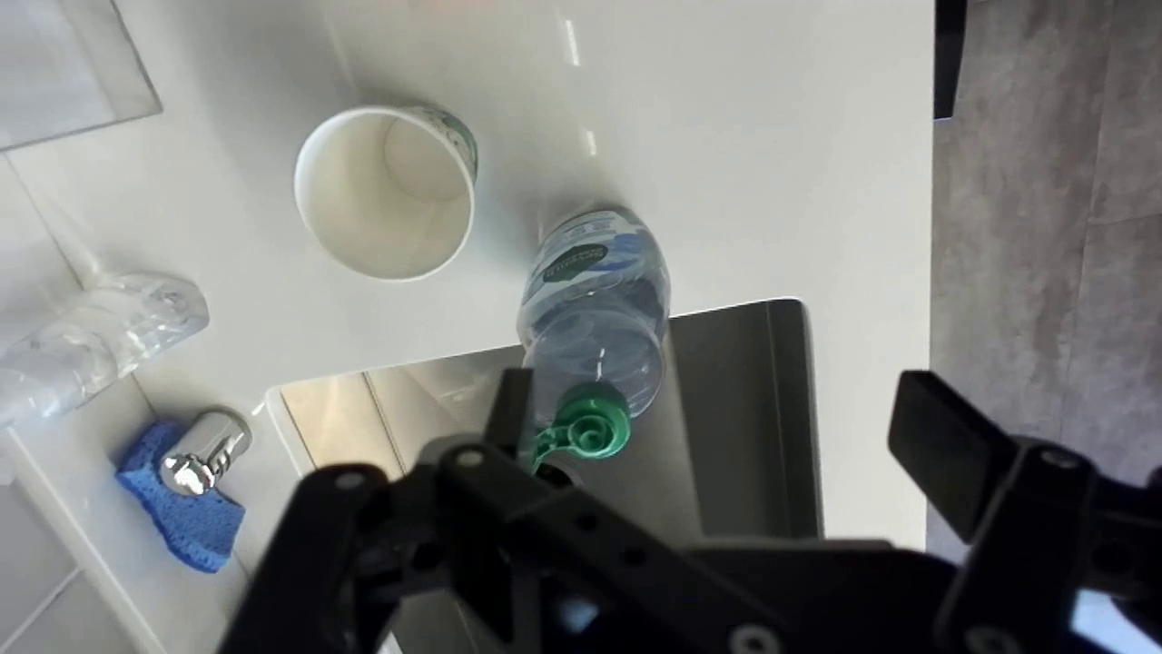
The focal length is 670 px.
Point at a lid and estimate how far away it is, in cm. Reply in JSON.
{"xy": [586, 432], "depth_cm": 25.5}
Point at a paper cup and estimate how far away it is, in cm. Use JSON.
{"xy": [385, 166], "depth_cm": 42.3}
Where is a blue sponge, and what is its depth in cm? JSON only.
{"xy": [195, 520], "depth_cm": 50.1}
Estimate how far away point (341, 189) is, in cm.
36.7
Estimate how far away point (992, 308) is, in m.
1.386
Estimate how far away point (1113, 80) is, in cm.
118.4
